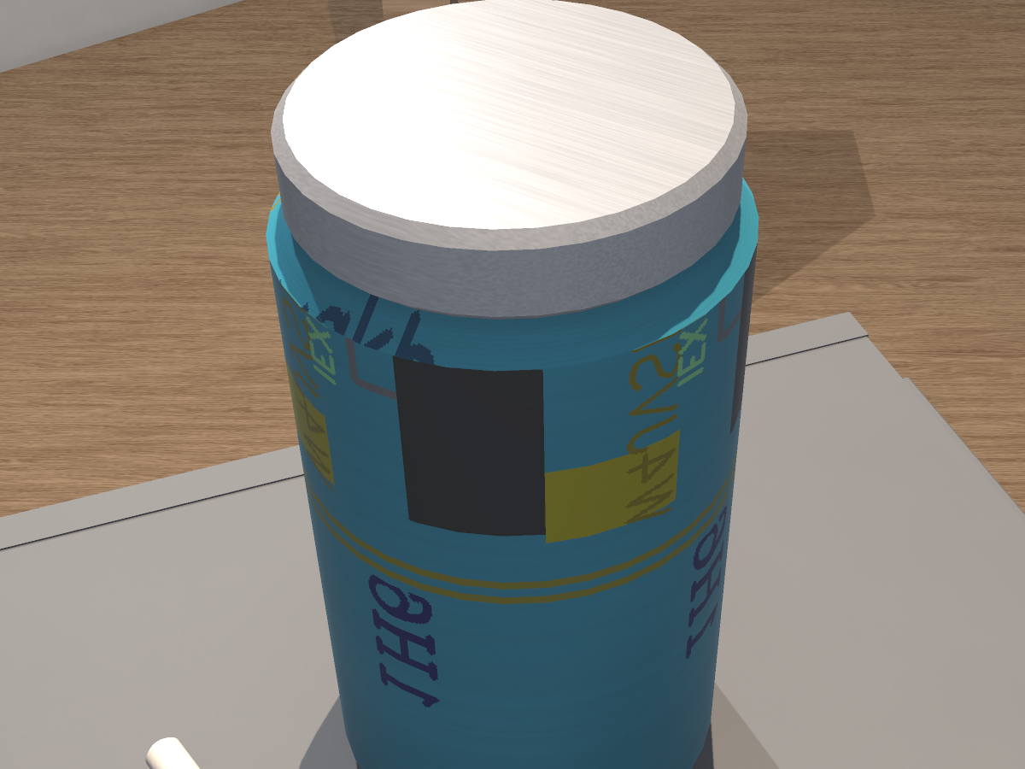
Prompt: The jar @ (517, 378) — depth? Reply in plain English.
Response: The depth is 0.206 m.

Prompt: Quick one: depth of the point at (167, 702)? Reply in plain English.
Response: It's about 0.318 m away.

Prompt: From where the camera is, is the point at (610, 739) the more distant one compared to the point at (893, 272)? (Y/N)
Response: N

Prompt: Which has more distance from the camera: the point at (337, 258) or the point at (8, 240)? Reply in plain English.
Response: That would be the point at (8, 240).

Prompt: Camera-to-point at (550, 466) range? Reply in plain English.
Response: 0.218 m.

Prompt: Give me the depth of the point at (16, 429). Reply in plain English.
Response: Looks like 2.372 m.

